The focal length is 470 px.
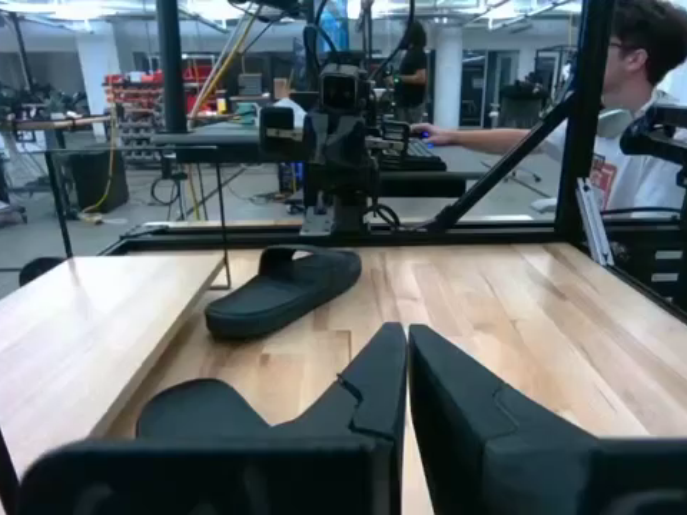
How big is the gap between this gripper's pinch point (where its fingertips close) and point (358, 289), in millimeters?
551

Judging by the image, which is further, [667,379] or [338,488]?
[667,379]

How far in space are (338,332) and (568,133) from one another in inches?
19.83

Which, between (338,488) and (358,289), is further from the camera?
(358,289)

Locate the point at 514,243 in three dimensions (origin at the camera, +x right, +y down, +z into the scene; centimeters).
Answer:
(30.1, -2.4, 80.3)

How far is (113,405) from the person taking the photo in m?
0.360

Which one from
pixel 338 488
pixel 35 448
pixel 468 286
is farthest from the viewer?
pixel 468 286

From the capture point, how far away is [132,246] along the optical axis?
2.992 ft

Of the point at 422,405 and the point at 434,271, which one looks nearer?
the point at 422,405

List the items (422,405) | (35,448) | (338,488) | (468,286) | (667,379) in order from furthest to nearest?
(468,286) → (667,379) → (35,448) → (422,405) → (338,488)

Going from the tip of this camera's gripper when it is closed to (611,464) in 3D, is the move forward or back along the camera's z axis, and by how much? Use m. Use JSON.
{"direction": "back", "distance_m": 0.075}

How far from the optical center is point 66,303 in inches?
20.72

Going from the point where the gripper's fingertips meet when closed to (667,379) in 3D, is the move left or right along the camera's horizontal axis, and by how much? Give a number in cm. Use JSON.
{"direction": "right", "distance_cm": 31.4}

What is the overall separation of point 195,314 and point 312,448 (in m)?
0.598

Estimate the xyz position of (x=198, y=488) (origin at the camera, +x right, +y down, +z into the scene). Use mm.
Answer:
(-11, 18, 36)

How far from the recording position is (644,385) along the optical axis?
446 millimetres

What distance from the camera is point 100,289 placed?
55.8 cm

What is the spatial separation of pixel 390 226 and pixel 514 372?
1.480 feet

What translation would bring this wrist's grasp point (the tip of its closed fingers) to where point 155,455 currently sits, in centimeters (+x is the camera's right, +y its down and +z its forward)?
(-2.9, -0.5, -7.3)

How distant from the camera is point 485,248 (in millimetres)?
790

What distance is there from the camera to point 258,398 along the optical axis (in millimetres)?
447

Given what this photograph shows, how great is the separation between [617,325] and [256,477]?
0.619m

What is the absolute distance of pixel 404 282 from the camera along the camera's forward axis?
2.213 ft

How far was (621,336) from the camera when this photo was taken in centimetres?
52.5

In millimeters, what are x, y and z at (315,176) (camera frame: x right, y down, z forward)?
(-43, -128, 738)

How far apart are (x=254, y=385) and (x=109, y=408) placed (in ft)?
0.465

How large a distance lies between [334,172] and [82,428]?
0.501 metres
